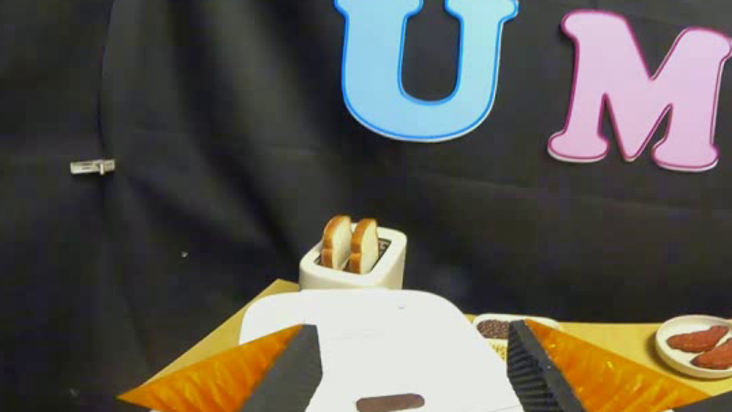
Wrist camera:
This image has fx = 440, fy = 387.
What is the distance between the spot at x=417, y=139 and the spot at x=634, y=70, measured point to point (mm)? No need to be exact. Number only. 419
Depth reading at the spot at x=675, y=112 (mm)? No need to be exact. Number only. 621
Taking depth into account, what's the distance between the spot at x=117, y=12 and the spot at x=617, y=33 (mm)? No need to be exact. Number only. 1001
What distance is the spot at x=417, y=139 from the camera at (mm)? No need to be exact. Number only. 744
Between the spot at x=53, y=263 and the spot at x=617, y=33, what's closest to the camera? spot at x=617, y=33
